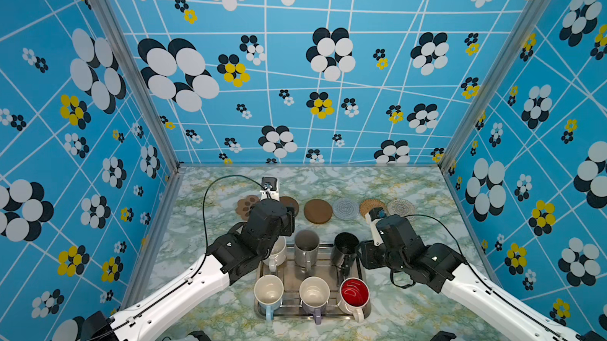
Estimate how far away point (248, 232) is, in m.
0.551
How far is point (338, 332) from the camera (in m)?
0.811
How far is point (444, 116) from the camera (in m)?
1.075
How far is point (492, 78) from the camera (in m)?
0.925
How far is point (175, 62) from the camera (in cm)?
92.4
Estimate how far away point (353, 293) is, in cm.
86.0
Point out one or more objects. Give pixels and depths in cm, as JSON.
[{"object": "grey metallic mug", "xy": [306, 242], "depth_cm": 88.8}]
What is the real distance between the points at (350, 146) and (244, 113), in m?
0.462
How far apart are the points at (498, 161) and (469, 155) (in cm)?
14.2
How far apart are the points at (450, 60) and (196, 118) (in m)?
0.914
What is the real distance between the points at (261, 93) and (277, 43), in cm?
18.0
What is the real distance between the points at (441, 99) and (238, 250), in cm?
92.5
